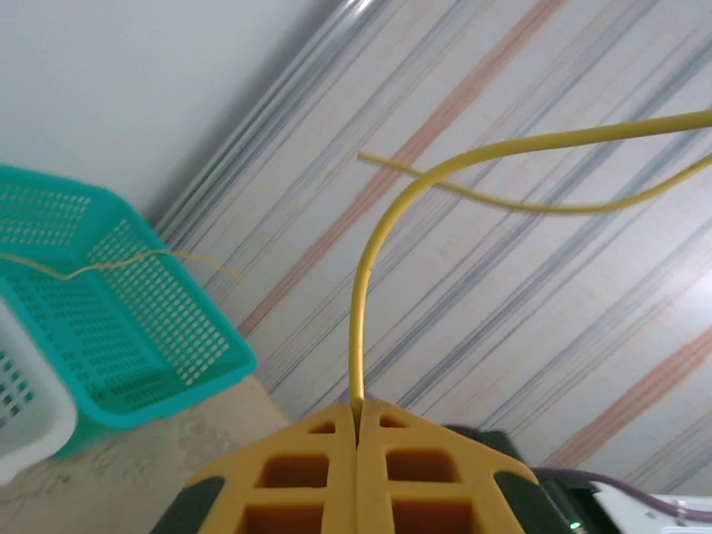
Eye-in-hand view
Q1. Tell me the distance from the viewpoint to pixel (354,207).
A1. Pixel (354,207) sits about 77.6 cm away.

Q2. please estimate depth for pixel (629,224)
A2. Somewhere near 65.8 cm.

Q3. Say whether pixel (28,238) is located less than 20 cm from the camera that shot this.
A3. no

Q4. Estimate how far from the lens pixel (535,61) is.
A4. Approximately 69.8 cm.

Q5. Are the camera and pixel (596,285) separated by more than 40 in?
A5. no

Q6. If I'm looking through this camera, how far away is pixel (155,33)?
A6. It's roughly 61.2 cm from the lens.

